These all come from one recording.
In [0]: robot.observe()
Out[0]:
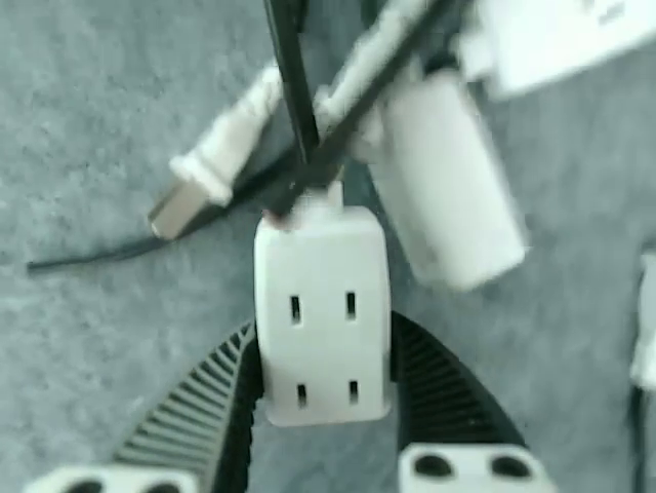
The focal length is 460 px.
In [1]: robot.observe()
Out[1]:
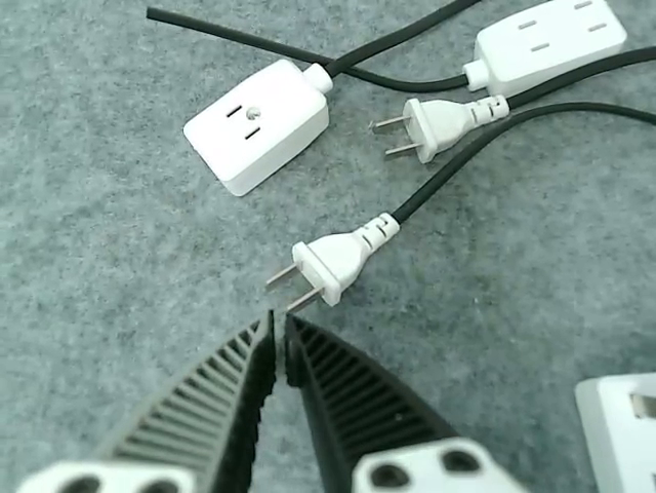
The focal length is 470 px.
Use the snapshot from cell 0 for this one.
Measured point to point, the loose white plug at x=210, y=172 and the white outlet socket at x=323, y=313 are 40 mm apart.
